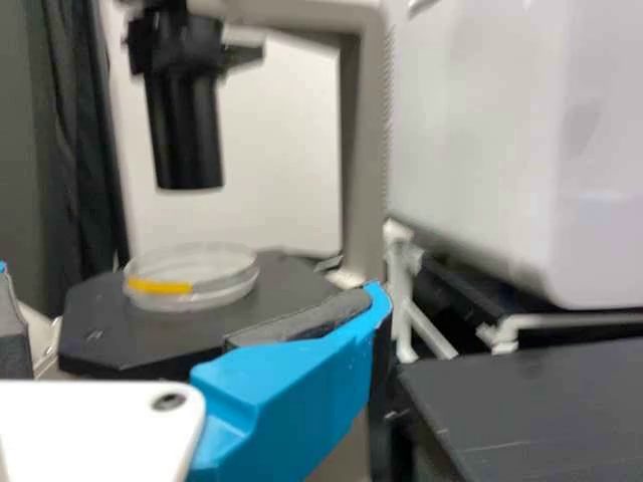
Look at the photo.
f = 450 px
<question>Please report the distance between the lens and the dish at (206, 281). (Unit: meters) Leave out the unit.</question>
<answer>0.301</answer>
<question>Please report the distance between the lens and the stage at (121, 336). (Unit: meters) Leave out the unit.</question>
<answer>0.263</answer>
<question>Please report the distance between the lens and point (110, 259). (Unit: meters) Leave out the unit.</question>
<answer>1.067</answer>
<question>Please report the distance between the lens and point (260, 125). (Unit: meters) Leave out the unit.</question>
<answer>1.072</answer>
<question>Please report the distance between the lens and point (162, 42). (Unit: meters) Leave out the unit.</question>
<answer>0.254</answer>
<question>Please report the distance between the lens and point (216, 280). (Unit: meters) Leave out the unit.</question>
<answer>0.305</answer>
